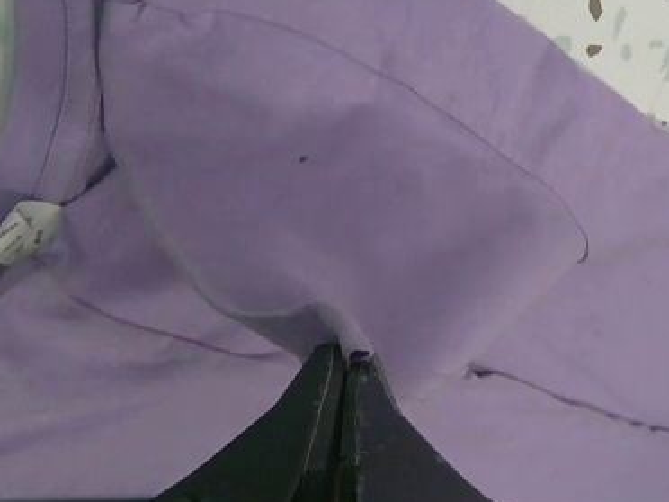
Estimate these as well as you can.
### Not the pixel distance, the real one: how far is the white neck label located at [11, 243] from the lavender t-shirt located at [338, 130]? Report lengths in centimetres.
About 12.1 centimetres, straight-line.

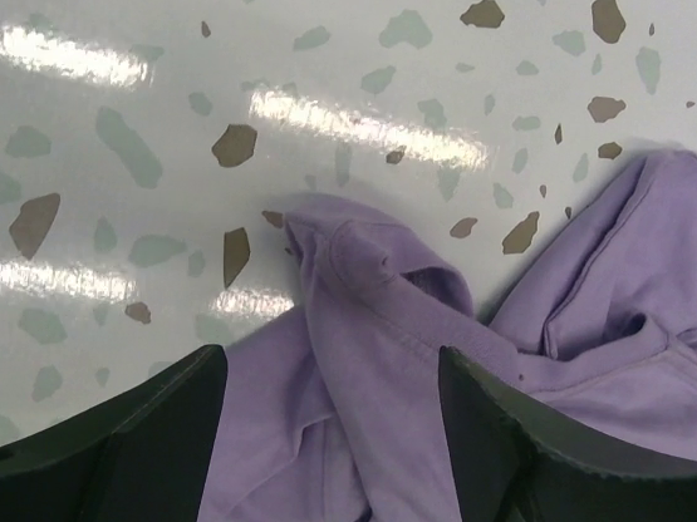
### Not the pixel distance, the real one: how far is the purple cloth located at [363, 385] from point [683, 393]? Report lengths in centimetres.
About 21.2 centimetres, straight-line.

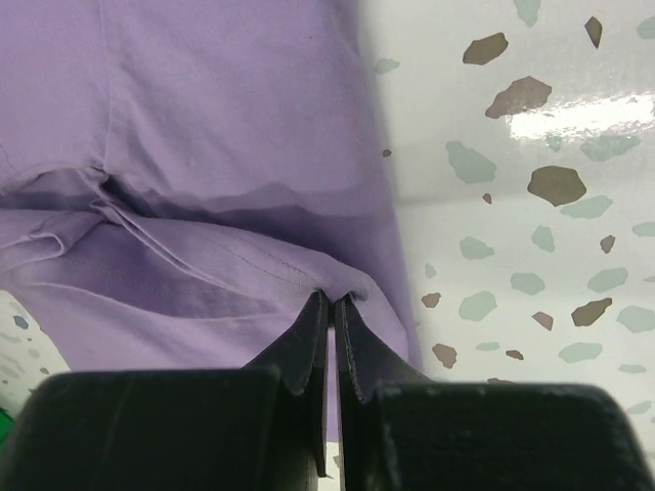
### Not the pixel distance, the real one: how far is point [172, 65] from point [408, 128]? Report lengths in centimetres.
About 9.0 centimetres, straight-line.

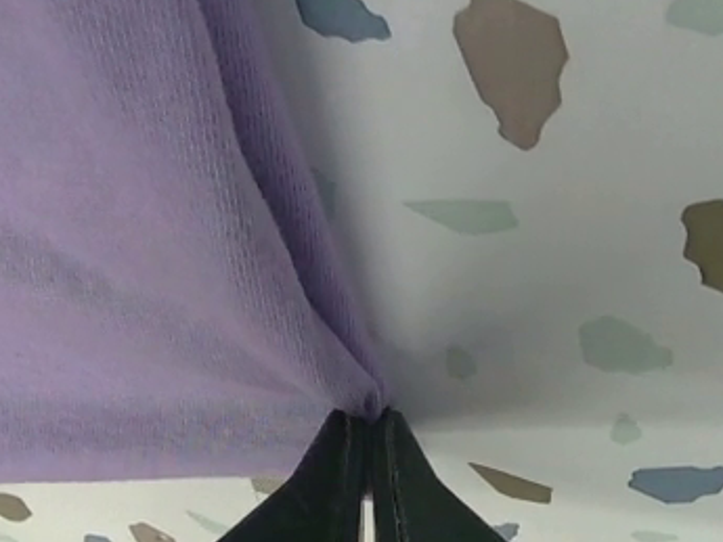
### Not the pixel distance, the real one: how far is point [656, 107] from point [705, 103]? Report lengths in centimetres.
About 0.5 centimetres, straight-line.

